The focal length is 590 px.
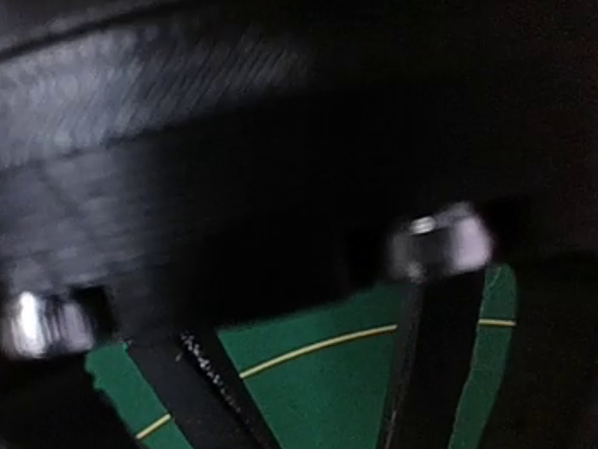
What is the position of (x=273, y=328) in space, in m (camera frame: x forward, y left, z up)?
(0.215, 0.009, -0.039)

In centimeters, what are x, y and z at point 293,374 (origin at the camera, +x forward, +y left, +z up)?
(21.1, 0.2, -5.5)

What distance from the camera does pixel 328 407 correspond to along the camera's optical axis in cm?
20.9

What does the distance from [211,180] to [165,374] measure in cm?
5.3

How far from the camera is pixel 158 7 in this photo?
1.11 inches

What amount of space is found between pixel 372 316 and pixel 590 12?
0.659ft

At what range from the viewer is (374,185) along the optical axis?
31 millimetres

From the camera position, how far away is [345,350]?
218 mm

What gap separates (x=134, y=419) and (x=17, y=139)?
187 mm

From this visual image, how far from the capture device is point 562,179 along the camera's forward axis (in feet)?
0.10

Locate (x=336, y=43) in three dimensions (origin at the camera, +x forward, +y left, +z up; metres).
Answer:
(0.029, -0.002, 0.009)

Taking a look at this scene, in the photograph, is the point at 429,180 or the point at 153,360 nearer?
the point at 429,180

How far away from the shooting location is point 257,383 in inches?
8.16

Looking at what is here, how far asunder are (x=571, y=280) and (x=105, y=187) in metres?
0.03

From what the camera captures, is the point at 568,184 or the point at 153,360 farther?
the point at 153,360

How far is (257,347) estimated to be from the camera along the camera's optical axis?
212 mm

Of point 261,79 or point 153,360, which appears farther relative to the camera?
point 153,360

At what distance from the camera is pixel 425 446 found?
3.09 inches

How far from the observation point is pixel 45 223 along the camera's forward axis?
0.03 meters

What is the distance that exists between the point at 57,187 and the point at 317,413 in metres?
0.19
